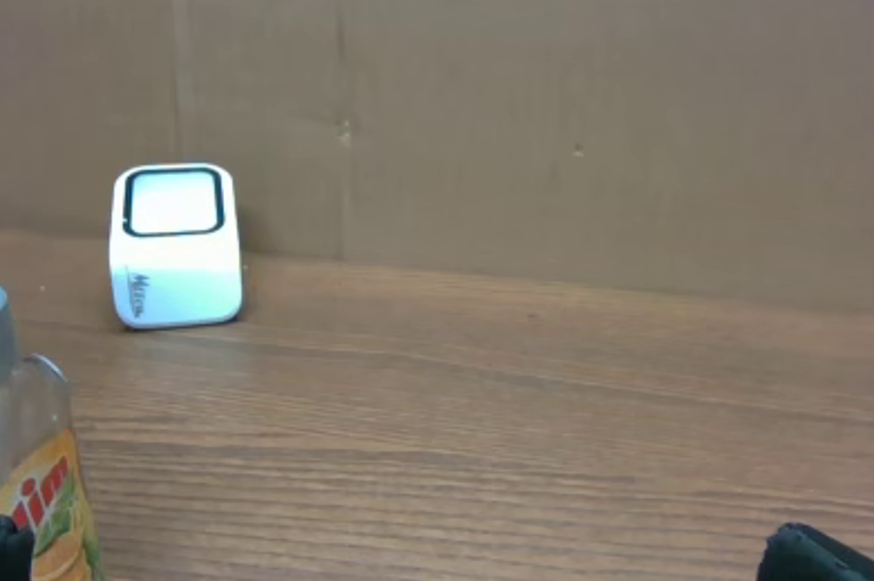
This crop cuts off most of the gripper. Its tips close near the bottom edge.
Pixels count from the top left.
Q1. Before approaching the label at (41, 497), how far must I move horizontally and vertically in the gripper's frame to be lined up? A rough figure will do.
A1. Left by 5 inches / down by 3 inches.

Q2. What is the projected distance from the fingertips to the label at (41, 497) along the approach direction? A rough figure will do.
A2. ~4 inches.

